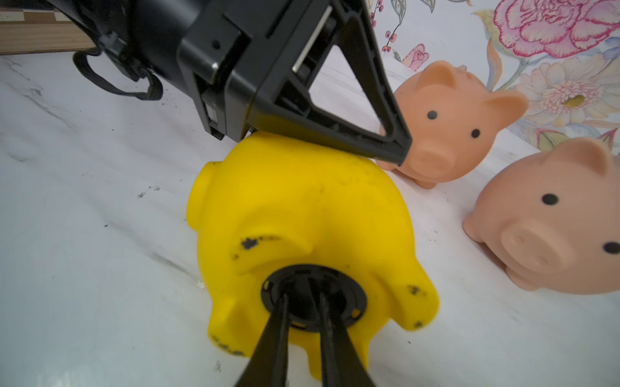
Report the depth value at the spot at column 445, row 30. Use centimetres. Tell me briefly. Roughly 44.8 cm from the viewpoint.
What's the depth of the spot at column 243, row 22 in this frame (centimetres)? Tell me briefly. It's about 7.2 cm away.
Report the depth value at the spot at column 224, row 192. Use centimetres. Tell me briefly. Somewhere near 8.5 cm.
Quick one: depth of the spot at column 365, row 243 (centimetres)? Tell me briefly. That's 7.7 cm.
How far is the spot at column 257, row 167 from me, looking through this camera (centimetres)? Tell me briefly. 8.5 cm from the camera.
